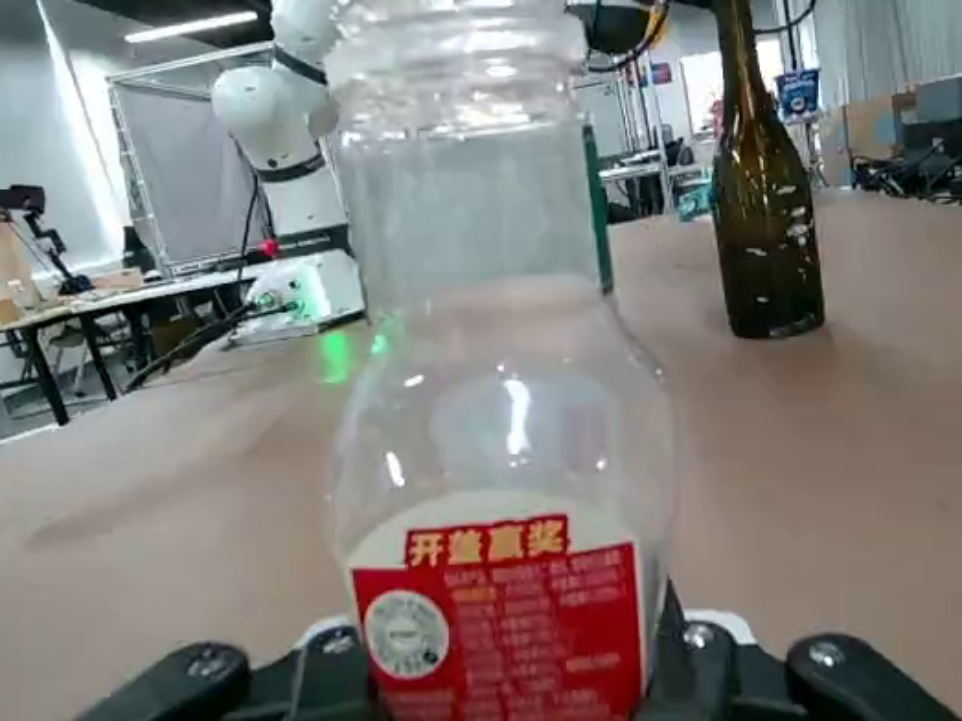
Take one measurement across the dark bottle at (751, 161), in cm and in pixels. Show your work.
Actual size ≈ 6.7 cm
Opposite edges: (716, 166), (796, 155)
Size in pixels = √((796 − 716)² + (166 − 155)²) = 81 px
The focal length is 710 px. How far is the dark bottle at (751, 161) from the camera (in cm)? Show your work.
Distance from the camera = focal length × actual size / size in pixels = 710 × 6.7 / 81 = 58.7 cm
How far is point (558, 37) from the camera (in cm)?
10.6
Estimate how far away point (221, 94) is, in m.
1.016
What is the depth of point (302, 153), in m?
1.080
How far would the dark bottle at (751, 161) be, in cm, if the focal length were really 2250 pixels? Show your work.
Distance from the camera = focal length × actual size / size in pixels = 2250 × 6.7 / 81 = 186.1 cm
